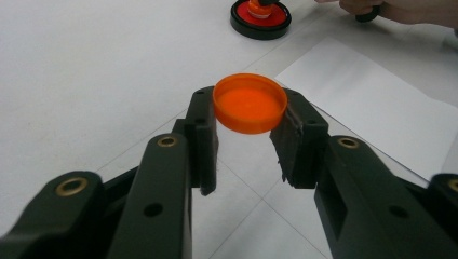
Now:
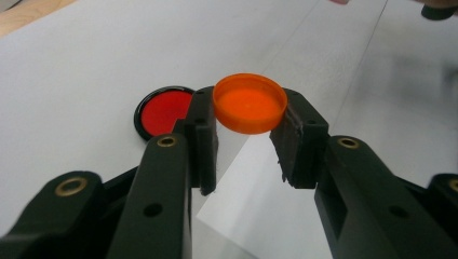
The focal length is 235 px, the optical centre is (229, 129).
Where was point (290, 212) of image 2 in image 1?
[348, 91]
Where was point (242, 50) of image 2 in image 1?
out of view
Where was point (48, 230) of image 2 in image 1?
on the gripper
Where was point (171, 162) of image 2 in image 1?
on the gripper
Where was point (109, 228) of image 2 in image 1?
on the gripper
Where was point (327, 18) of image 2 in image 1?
out of view
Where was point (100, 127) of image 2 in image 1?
[201, 15]
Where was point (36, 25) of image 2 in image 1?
out of view
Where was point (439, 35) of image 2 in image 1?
out of view
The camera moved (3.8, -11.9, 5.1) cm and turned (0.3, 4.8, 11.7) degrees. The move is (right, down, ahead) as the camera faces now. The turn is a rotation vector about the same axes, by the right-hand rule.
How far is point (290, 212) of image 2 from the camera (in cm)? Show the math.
Same point in image 1: (348, 91)
Lens distortion: small
Without the rotation = (348, 91) rotated by (-0.3, -4.8, -11.7) degrees = (315, 73)
Shift in y = 73 − 212 = -139 px
Pixels from centre = 73 − 129 = -56 px
Depth = (focal length × move down − pixels from centre × move ahead) ÷ shift = (235 × (-11.9) − (-56) × 5.1) ÷ (-139) = (-2796.5 − (-285.6)) ÷ (-139) = -2510.9 ÷ (-139) = 18.1 cm
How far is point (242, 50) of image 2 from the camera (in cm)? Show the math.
Same point in image 1: out of view, so can't triangulate
Depth by eye ≈ 29.0 cm
